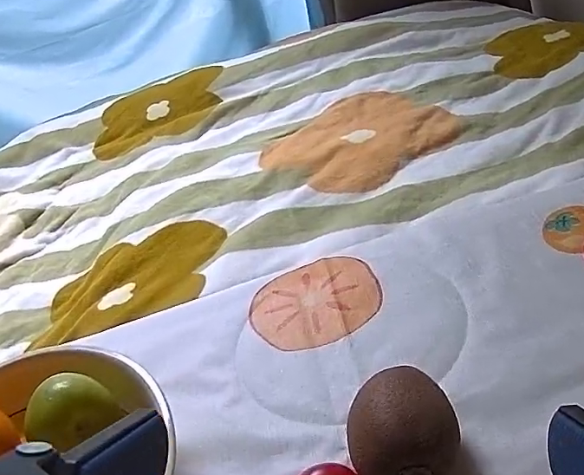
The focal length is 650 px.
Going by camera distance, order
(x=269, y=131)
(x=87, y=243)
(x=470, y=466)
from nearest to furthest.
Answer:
(x=470, y=466), (x=87, y=243), (x=269, y=131)

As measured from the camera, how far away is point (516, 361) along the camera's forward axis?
0.31m

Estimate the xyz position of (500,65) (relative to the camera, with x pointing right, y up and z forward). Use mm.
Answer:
(344, 293, 1021)

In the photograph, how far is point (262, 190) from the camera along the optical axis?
87.8 centimetres

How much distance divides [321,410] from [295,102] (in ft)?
2.71

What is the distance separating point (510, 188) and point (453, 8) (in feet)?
2.45

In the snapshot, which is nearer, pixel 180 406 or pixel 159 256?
pixel 180 406

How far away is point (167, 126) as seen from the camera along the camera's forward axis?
115.3 centimetres

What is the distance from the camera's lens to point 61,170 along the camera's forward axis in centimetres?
115.7

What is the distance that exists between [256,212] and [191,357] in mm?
474

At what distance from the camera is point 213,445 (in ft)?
1.05

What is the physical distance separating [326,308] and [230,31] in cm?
135.6

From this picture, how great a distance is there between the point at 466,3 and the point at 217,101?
620mm

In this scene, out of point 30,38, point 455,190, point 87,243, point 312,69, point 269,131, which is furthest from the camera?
point 30,38

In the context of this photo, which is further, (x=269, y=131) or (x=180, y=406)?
(x=269, y=131)

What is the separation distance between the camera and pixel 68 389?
302mm

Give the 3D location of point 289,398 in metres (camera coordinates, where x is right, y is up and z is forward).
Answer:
(-0.002, -0.084, 0.333)

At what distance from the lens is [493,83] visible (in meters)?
0.97

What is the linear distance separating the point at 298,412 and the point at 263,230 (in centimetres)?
46.3

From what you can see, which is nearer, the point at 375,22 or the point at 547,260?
the point at 547,260

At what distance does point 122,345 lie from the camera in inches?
16.14

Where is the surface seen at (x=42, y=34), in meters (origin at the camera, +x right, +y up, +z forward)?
(-0.633, 0.511, 1.490)

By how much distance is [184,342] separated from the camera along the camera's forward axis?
39.5cm
